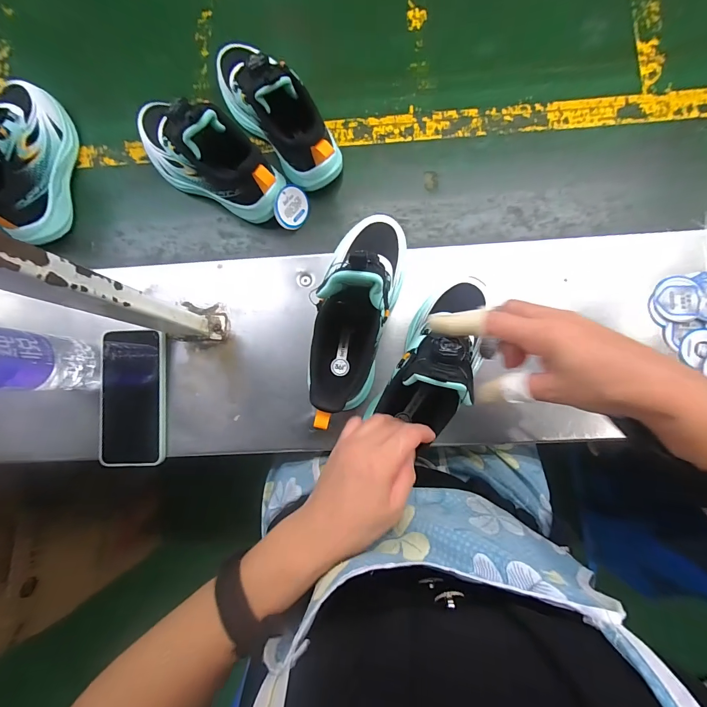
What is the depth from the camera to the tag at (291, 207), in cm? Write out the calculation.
Edges: (291, 184), (291, 230)
Real size across the view ≈ 5.8 cm
Size in pixels = 230 - 184 = 46 px
Focal length ≈ 350 px
Depth = focal length * real size / size in pixels = 350 * 5.8 / 46 = 44.1 cm
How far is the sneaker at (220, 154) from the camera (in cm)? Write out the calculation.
Edges: (150, 102), (269, 221)
Real size across the view ≈ 19.8 cm
Size in pixels = sqrt((269 - 150)^2 + (221 - 102)^2) = 168 px
Depth = focal length * real size / size in pixels = 350 * 19.8 / 168 = 41.2 cm
